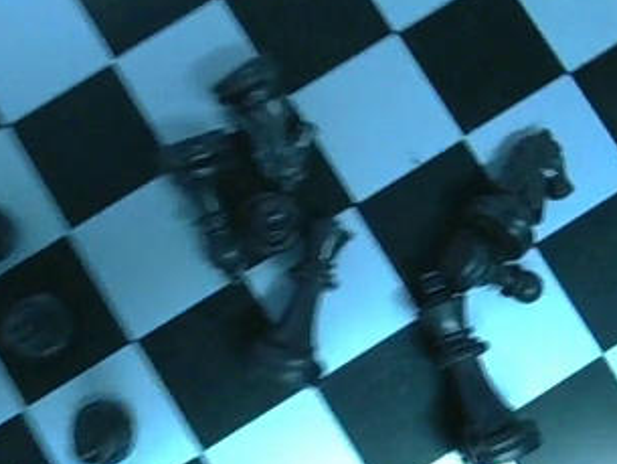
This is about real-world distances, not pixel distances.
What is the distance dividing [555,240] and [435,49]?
5.6 cm

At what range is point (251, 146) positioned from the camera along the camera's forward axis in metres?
0.19

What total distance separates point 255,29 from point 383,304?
7.6 centimetres

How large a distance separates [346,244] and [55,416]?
8.3 centimetres

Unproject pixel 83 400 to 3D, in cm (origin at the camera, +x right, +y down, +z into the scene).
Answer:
(-5.5, 4.1, 18.9)

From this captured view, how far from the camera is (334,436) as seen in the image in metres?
0.19

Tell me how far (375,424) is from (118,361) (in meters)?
0.06

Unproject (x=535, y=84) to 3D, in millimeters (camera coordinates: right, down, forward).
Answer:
(57, -37, 204)

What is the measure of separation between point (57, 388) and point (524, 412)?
11.4 cm

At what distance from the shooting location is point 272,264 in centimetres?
19.5

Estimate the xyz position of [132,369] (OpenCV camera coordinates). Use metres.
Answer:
(-0.043, 0.034, 0.190)

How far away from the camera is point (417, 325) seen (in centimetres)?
19.7

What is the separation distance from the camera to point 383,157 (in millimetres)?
200

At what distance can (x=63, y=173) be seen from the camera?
7.62 inches

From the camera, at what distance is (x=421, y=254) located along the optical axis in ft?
0.65

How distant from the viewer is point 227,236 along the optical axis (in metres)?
0.19

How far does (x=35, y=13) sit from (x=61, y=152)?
3.7 cm

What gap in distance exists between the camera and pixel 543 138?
0.647 feet
